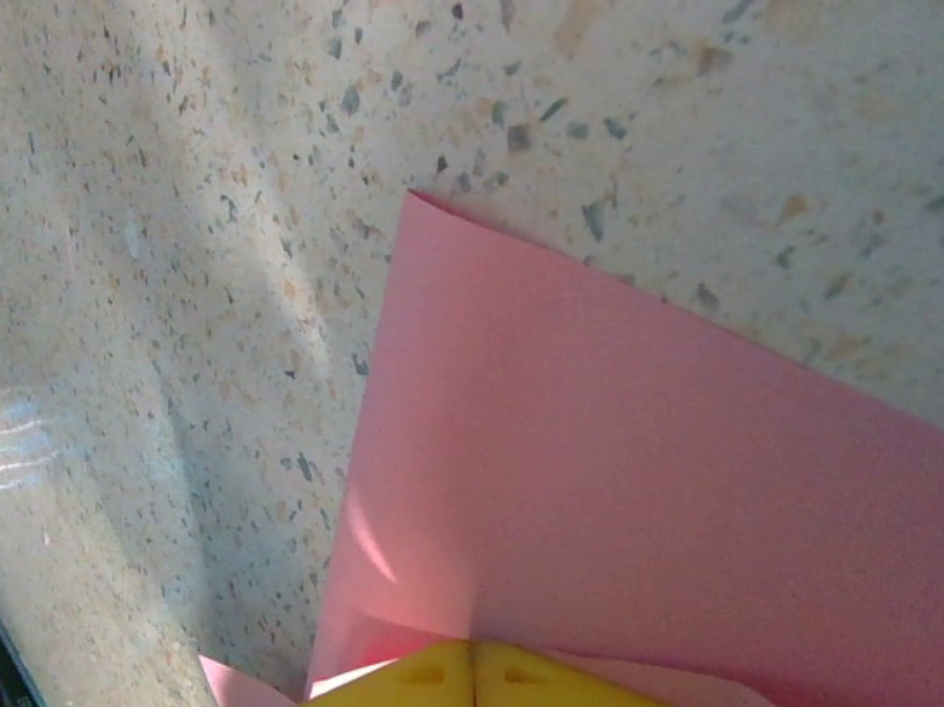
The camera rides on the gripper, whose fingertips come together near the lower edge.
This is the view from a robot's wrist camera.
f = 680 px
- How far must I translate sideways so my jaws align with the pink paper sheet near (591, 475)? Report lengths in centimeters.
- right by 1.2 cm
- What vertical offset, in the gripper frame, lies between the pink paper sheet near (591, 475) and the gripper's approach axis? Report lengths in centimeters.
- up by 3.6 cm
